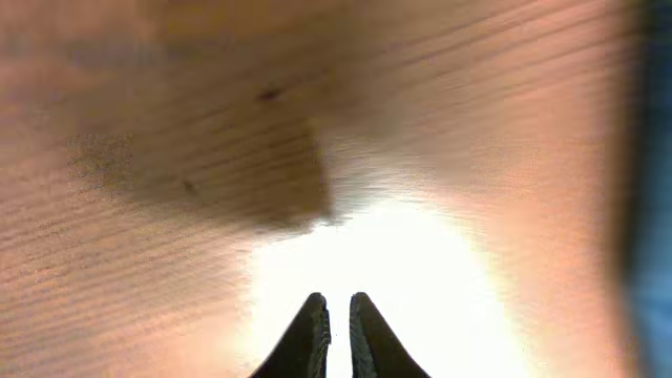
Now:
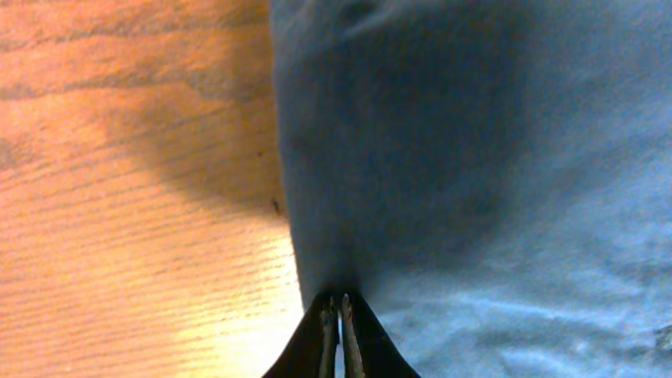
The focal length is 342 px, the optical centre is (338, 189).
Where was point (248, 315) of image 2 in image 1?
[174, 308]
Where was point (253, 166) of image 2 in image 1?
[156, 145]
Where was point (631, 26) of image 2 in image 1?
out of view
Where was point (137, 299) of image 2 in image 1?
[41, 306]
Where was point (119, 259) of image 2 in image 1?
[11, 264]
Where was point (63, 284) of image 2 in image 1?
out of view
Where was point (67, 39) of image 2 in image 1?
out of view
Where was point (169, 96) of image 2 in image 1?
[42, 69]
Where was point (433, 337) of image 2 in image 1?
hidden
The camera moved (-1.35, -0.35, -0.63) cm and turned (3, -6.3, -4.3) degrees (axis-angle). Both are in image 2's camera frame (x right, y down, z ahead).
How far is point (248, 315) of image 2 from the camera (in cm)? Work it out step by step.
In image 1: (174, 308)
Lens distortion: small
Without the rotation = (174, 308) rotated by (-3, 6.3, 4.3) degrees = (207, 311)
Parallax in x = 207 - 248 = -41 px
Pixels from centre = 207 - 338 = -131 px
Depth = (focal length * move right - pixels from centre * move ahead) / parallax = (342 * (-1.35) - (-131) * (-0.63)) / (-41) = (-461.7 - 82.53) / (-41) = -544.23 / (-41) = 13.3 cm
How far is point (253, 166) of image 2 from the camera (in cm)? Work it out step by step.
In image 1: (156, 145)
Lens distortion: small
Without the rotation = (156, 145) rotated by (-3, 6.3, 4.3) degrees = (206, 153)
Parallax in x = 206 - 253 = -47 px
Pixels from centre = 206 - 338 = -132 px
Depth = (focal length * move right - pixels from centre * move ahead) / parallax = (342 * (-1.35) - (-132) * (-0.63)) / (-47) = (-461.7 - 83.16) / (-47) = -544.86 / (-47) = 11.6 cm
